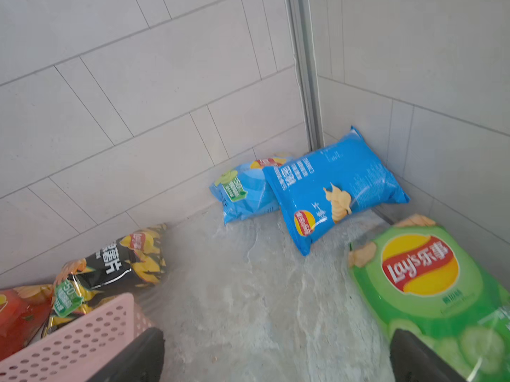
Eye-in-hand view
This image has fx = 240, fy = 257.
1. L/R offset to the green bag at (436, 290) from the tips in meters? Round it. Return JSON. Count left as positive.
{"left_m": -0.17}
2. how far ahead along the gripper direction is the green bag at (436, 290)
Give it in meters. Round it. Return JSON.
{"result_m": 0.12}
